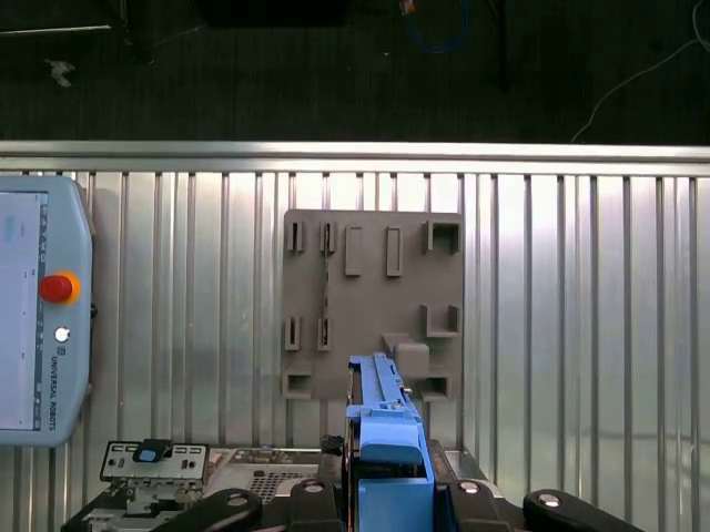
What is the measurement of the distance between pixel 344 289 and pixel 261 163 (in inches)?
7.00

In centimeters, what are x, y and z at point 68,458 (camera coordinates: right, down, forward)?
(-33.6, 21.9, 50.7)

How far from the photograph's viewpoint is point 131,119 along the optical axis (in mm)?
1342

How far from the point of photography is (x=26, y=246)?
473 millimetres

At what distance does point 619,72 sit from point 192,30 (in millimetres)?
1342

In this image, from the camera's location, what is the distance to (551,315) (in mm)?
517

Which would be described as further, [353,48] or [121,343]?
[353,48]

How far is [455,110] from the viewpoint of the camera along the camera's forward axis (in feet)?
4.439

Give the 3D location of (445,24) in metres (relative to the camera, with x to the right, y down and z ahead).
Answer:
(0.281, -0.770, 1.357)

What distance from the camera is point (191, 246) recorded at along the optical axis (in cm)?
51.3

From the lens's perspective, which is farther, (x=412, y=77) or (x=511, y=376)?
(x=412, y=77)

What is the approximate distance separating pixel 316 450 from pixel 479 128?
3.795 feet

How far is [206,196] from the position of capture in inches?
20.24

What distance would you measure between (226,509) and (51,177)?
507 mm

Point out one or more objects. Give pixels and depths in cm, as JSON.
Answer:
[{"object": "grey fixture", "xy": [372, 305], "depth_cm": 50.3}, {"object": "disk", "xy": [383, 426], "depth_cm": 12.5}, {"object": "teach pendant", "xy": [39, 311], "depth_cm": 47.1}]

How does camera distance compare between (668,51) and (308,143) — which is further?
(668,51)

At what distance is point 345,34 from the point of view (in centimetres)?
135.5

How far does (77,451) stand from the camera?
1.665 ft
